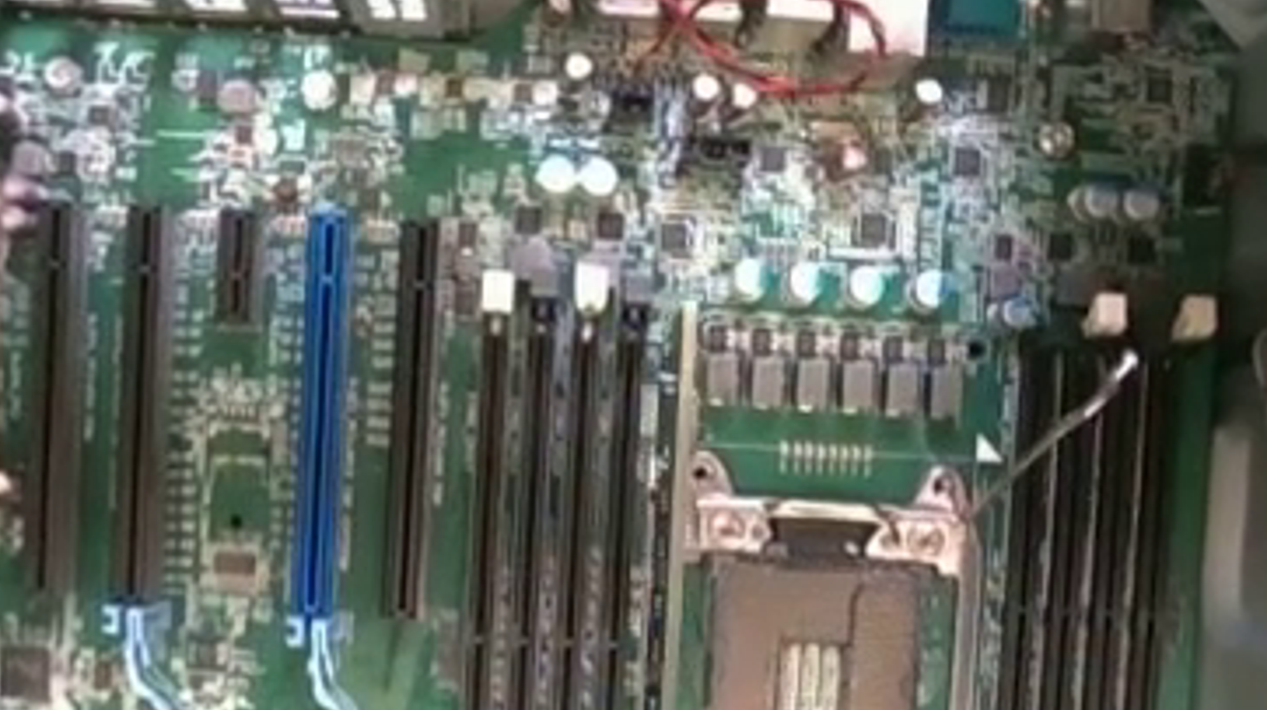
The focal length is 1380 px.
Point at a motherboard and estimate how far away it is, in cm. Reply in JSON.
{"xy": [414, 491], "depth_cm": 30.9}
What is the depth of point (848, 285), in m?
0.312
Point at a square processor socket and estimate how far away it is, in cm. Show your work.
Pixel: (813, 708)
Opposite edges: (713, 682), (915, 692)
Apparent size = sqrt((915 - 713)^2 + (692 - 682)^2) = 202 px
Physical size: about 4.7 cm
Depth = focal length * physical size / apparent size = 1380 * 4.7 / 202 = 32.1 cm
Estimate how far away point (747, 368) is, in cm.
31.4
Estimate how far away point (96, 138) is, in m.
0.310
